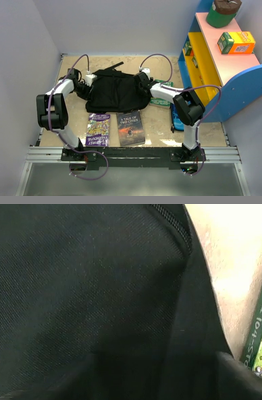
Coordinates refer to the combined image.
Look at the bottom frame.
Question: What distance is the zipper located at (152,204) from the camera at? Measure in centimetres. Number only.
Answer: 14.5

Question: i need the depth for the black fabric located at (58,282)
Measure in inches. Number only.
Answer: 5.6

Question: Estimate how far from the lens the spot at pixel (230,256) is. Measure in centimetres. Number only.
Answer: 17.5

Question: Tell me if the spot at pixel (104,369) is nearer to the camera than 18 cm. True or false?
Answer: true

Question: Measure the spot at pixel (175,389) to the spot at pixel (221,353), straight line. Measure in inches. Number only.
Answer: 1.3

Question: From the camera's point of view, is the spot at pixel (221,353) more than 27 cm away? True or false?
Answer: false

